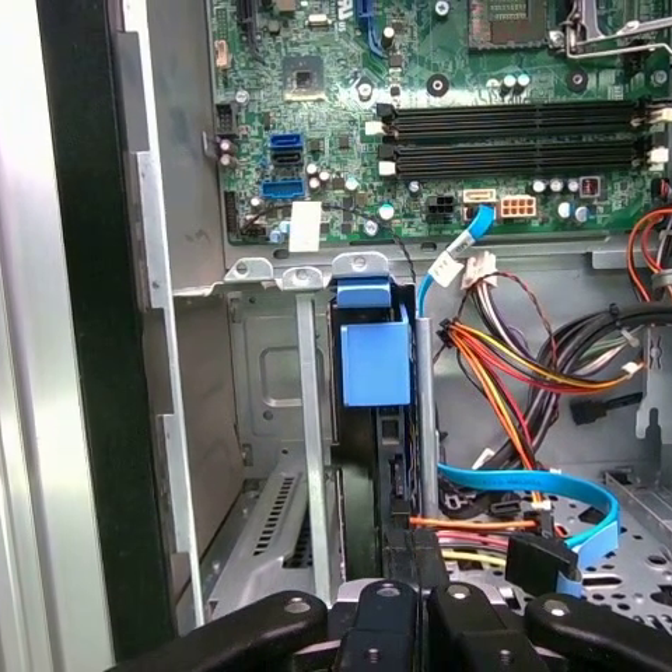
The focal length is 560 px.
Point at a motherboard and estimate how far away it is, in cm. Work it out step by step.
Pixel: (409, 112)
Edges: (217, 122), (667, 122)
Apparent size = 667 - 217 = 450 px
Actual size ≈ 23.8 cm
Distance from the camera = focal length · actual size / apparent size = 560 · 23.8 / 450 = 29.6 cm
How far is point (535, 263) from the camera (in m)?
0.322
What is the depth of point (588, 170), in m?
0.301
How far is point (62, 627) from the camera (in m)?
0.364
